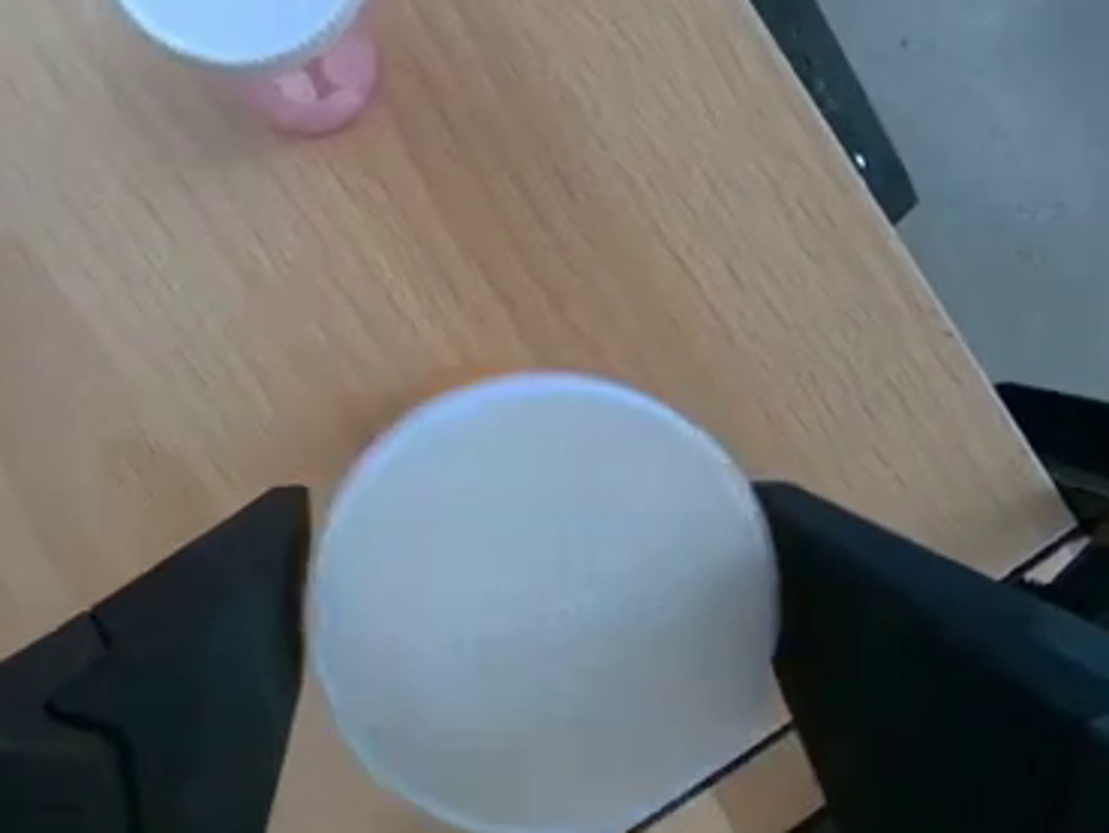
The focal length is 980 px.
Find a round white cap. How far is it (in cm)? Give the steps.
Location: (542, 599)
Endpoints: (311, 607), (776, 607)
Apparent size = 776 - 311 = 465 px
Actual size ≈ 4.4 cm
Distance = focal length × actual size / apparent size = 980 × 4.4 / 465 = 9.3 cm
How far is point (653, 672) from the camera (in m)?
0.09
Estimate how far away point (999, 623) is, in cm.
7.2
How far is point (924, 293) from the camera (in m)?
0.16
